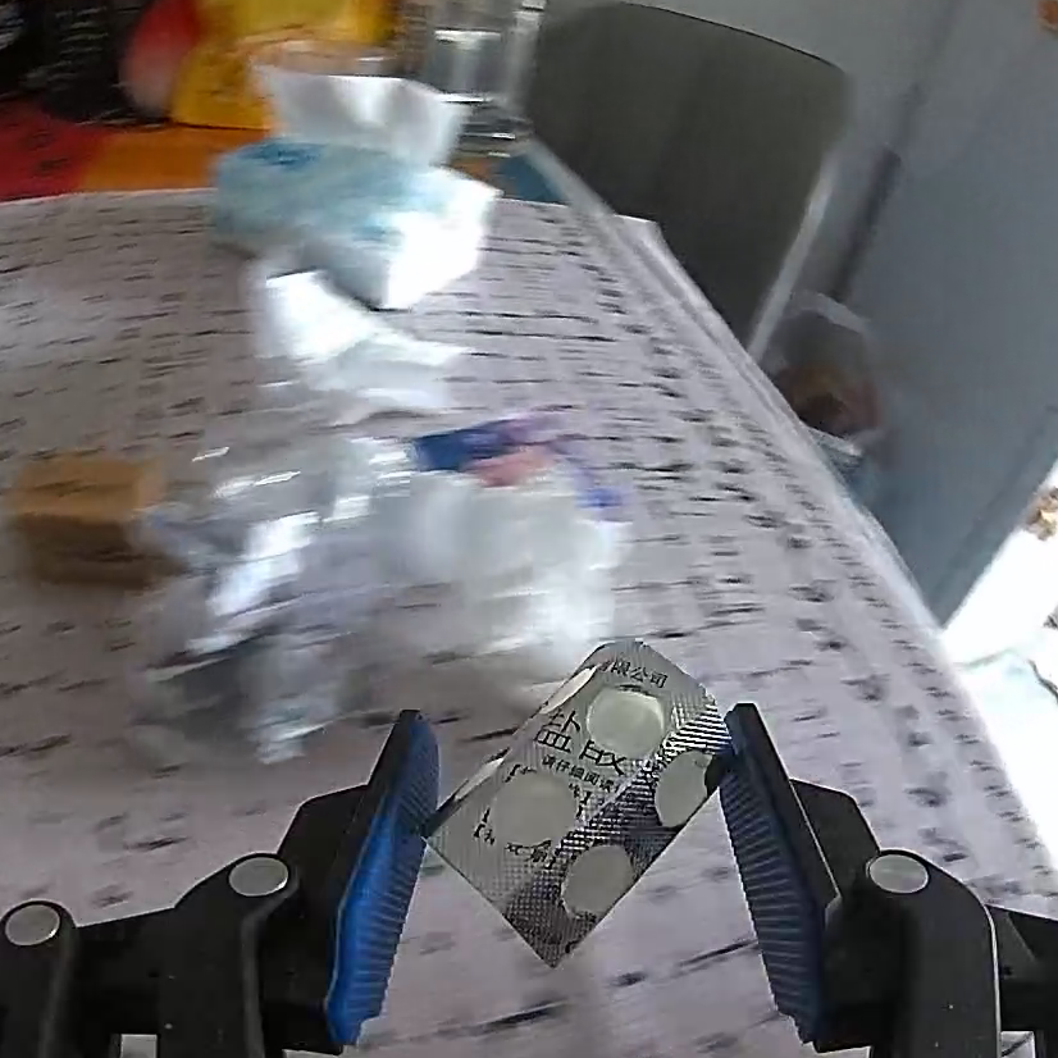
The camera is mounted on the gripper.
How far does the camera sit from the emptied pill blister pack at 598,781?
approximately 98 mm
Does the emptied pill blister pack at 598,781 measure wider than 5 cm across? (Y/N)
N
